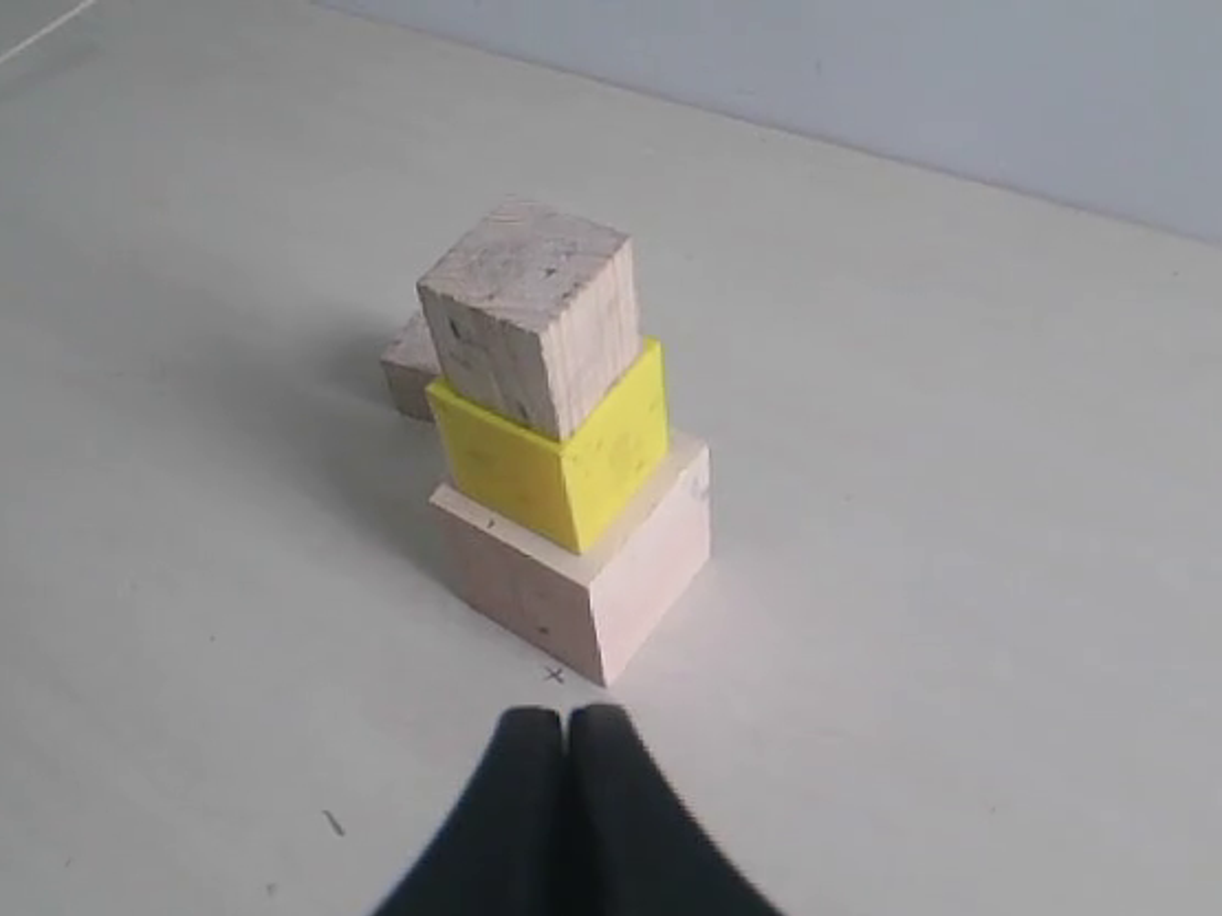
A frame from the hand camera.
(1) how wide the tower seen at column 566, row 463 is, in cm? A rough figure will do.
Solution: 10 cm
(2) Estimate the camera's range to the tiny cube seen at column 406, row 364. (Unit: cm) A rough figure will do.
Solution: 53 cm
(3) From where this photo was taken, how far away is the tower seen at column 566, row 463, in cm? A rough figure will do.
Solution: 36 cm
